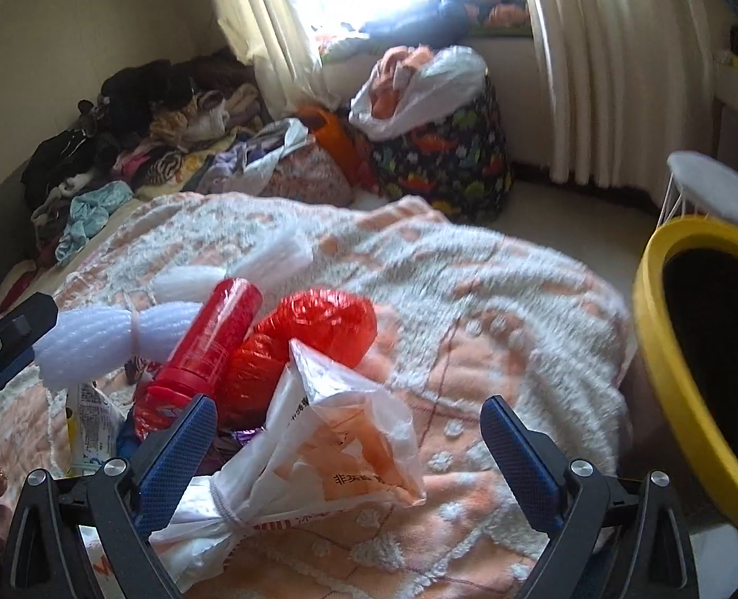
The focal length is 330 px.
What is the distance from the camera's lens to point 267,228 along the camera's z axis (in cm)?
31.6

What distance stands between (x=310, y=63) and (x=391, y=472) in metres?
1.695

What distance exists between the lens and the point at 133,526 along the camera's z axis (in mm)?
40

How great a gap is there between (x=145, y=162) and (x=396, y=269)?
62.18 inches

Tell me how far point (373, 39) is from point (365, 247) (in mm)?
1426

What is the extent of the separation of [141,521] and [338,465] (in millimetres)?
73

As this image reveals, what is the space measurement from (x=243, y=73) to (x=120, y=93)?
0.672 meters

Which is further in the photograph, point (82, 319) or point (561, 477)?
point (82, 319)

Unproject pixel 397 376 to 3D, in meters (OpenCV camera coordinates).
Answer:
(0.016, 0.042, 0.172)

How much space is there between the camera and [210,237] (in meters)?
0.343

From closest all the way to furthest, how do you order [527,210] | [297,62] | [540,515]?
[540,515], [527,210], [297,62]

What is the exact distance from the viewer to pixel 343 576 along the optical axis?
0.335 ft

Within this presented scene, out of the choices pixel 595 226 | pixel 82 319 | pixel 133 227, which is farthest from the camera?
pixel 595 226

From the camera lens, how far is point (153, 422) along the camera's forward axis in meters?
0.127

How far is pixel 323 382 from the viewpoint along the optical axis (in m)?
0.112

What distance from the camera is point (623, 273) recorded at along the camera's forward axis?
0.782m

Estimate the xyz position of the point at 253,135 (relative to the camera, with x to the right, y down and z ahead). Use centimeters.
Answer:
(-59.4, -87.6, 148.1)

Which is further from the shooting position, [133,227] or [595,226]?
[595,226]

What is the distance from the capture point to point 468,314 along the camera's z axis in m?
0.194

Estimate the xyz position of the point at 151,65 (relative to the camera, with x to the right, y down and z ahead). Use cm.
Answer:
(-104.2, -117.8, 101.0)

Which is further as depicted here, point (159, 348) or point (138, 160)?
point (138, 160)

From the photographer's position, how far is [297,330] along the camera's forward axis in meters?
0.149

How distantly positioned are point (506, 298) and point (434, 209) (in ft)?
3.233
